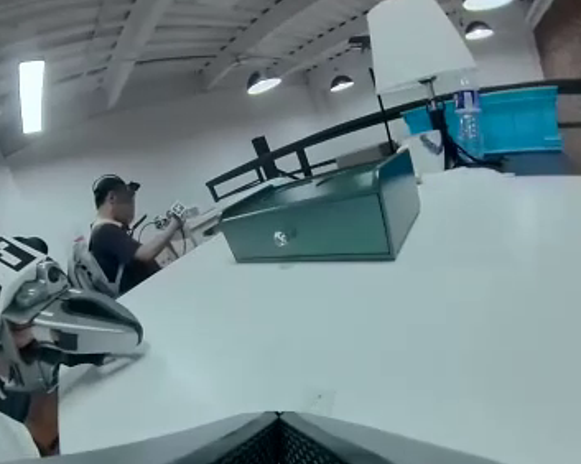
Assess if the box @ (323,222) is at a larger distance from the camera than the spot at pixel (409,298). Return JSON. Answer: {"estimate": true}
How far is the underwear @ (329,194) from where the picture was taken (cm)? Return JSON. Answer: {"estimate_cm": null}
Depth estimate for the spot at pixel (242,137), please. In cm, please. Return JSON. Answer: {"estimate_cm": 435.7}
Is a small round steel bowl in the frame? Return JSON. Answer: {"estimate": false}
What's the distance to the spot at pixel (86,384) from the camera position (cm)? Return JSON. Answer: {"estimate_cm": 21.5}
